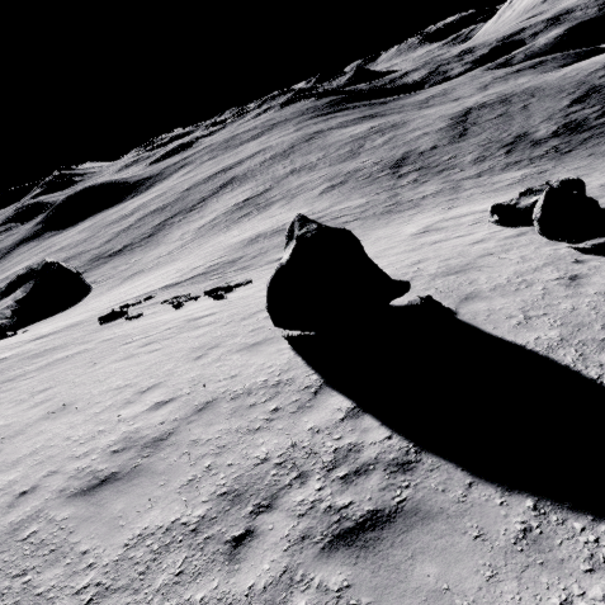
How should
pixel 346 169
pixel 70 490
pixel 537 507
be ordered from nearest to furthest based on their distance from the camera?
1. pixel 537 507
2. pixel 70 490
3. pixel 346 169

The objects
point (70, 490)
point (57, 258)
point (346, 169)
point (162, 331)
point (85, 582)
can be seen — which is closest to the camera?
point (85, 582)

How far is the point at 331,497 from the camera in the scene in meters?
4.61

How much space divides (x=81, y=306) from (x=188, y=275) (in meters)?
13.5

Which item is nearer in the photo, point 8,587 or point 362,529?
point 362,529

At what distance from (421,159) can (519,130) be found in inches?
381

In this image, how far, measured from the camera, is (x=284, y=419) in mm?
6290

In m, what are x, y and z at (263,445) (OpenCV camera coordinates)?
(-0.54, 2.05, 5.85)

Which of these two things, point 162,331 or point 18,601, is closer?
point 18,601

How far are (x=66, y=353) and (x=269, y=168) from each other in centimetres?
6334

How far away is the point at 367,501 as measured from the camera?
4.41m

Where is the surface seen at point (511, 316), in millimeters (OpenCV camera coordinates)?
(3899, 257, 7245)

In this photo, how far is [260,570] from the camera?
4055mm

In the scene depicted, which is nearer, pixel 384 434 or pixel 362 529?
pixel 362 529

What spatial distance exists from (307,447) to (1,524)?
4.42m

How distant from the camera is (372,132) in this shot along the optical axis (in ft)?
210

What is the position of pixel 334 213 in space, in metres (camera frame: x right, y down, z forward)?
(2.59, -6.96, 31.77)

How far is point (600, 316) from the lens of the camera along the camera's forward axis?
21.0 ft

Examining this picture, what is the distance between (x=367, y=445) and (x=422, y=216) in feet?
67.7

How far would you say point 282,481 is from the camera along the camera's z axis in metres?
5.09

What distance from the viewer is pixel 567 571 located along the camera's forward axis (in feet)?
10.5

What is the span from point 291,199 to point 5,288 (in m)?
35.0

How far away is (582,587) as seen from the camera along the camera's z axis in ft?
10.1
